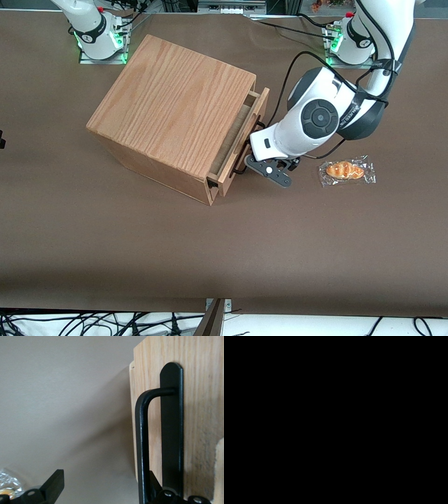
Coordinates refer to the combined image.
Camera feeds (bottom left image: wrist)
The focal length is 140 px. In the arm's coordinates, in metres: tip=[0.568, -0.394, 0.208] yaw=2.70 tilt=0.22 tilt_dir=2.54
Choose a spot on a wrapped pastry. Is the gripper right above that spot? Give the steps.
Wrapped pastry: at (7, 484)
Where the gripper would land: (90, 426)
Gap right in the image ≈ -0.214 m
Gap up in the image ≈ -0.135 m
Image right, in the arm's axes = (cos(yaw), sin(yaw)) = (cos(2.70), sin(2.70)) = (-0.904, 0.427)
Image up, in the arm's axes = (-sin(yaw), cos(yaw)) = (-0.427, -0.904)
Move = gap right × image right + gap up × image up = -0.214 × (-0.904, 0.427) + (-0.135) × (-0.427, -0.904) = (0.251, 0.031) m
Target = tip + move = (0.568, -0.394) + (0.251, 0.031) = (0.819, -0.363) m
Distance to move = √(0.251² + 0.031²) = 0.253 m
Lined up (within 0.02 m)? 0.253 ≥ 0.02, so no
